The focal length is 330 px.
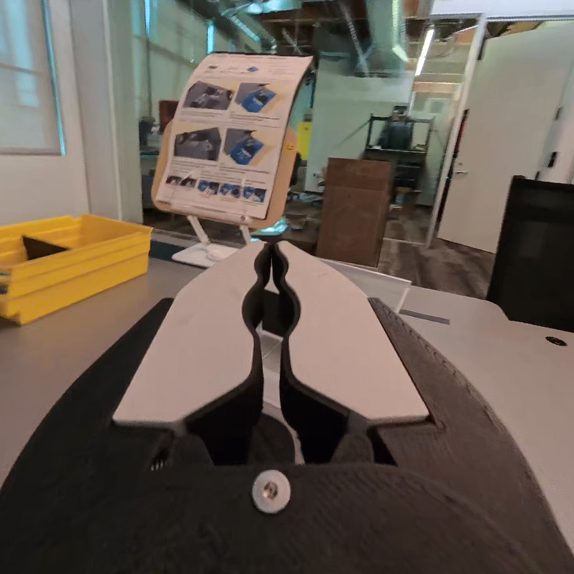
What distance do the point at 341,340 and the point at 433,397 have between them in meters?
0.02

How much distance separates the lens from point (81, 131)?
3.25 metres

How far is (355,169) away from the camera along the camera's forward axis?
2825 mm

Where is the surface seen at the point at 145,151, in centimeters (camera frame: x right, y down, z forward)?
(-168.1, -162.5, 371.2)

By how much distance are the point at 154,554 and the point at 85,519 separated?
0.039 feet

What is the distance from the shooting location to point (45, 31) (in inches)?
109.47

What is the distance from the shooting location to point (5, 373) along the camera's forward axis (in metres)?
0.40

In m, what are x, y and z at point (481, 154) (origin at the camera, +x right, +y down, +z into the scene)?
(2.326, -1.607, 3.909)

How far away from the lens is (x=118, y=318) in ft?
1.79

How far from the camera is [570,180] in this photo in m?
3.42

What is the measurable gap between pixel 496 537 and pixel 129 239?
0.69m

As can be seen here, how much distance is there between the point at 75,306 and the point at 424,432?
2.093 feet

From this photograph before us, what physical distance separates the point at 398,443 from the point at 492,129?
4.76 m

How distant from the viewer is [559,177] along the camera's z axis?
3.43 metres

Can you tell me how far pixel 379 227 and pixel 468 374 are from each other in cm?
263.4

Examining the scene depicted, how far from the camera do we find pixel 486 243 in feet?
13.42

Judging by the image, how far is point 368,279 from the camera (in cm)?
58.4

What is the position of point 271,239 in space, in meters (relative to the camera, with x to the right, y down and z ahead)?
(-0.165, -0.494, 3.279)
